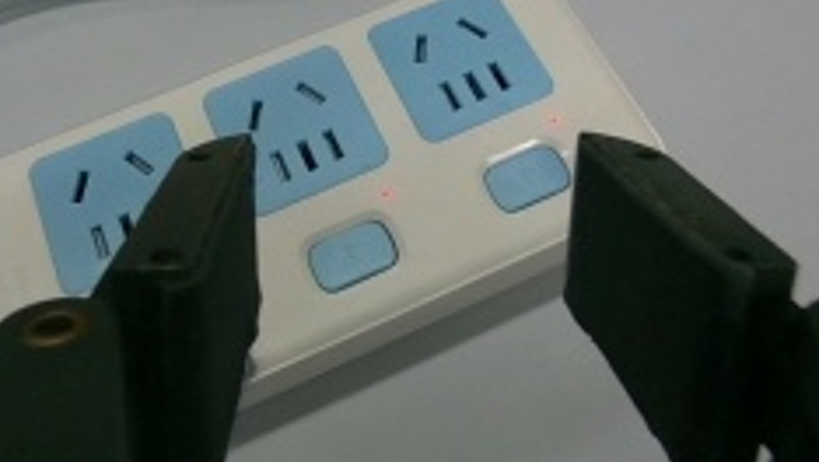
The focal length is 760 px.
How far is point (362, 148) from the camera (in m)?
0.170
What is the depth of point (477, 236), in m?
0.161
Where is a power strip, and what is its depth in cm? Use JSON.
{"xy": [411, 113], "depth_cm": 17.3}
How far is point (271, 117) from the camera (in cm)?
17.4
